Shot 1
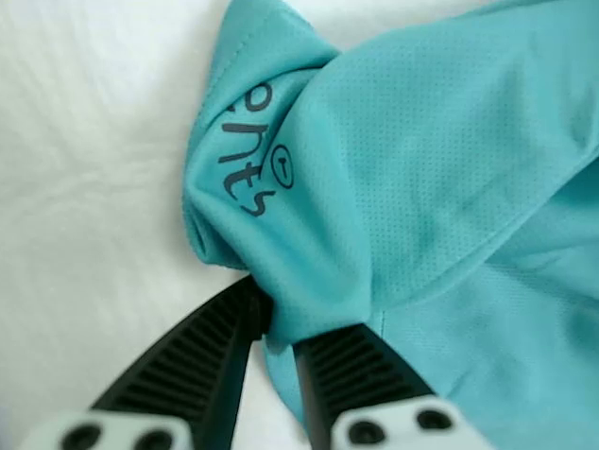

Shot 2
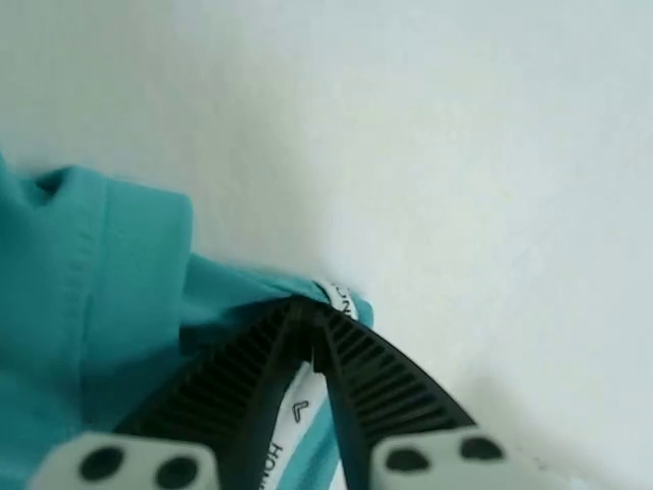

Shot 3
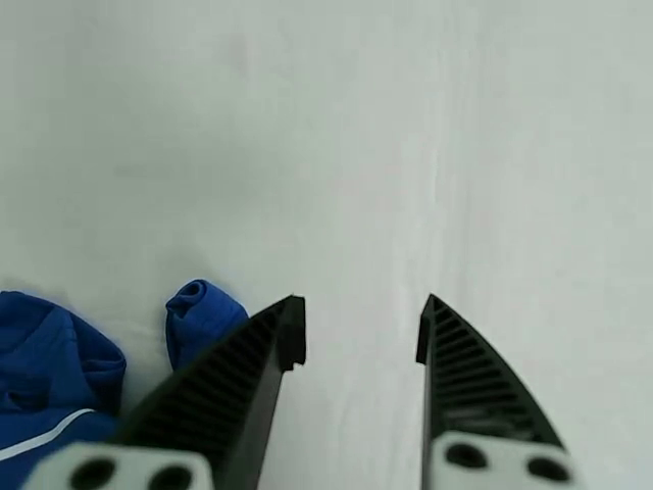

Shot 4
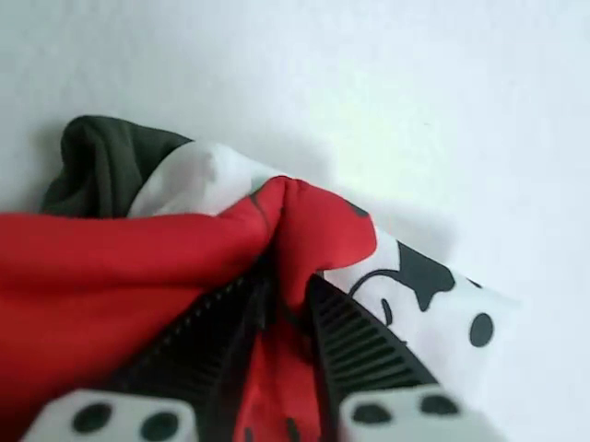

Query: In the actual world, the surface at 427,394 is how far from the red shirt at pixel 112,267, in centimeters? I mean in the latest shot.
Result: Approx. 8 centimetres
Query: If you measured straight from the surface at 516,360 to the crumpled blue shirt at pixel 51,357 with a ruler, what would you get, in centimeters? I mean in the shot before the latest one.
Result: Approx. 23 centimetres
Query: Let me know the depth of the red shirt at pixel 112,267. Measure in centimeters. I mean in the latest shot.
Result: Approx. 10 centimetres
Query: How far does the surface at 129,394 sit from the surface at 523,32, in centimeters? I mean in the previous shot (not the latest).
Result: Approx. 27 centimetres
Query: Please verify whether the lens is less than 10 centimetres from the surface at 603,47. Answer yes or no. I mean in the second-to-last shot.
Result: No
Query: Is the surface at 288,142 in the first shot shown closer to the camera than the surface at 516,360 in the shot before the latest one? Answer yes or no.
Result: Yes
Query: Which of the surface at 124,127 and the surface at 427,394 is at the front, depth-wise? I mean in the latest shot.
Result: The surface at 427,394
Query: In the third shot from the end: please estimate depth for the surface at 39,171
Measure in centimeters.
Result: Approx. 11 centimetres
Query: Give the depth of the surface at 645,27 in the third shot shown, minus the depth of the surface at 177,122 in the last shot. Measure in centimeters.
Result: 8 centimetres
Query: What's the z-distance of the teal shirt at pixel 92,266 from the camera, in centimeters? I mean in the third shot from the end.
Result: Approx. 11 centimetres
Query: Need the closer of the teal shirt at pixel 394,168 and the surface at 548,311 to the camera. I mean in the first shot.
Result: The teal shirt at pixel 394,168
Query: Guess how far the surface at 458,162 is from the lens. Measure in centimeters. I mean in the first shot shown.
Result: Approx. 13 centimetres
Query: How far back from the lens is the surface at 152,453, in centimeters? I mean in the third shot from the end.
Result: Approx. 7 centimetres
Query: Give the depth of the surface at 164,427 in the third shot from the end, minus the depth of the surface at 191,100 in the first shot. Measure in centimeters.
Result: -6 centimetres
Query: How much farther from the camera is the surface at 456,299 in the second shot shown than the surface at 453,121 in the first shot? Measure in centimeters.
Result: 3 centimetres
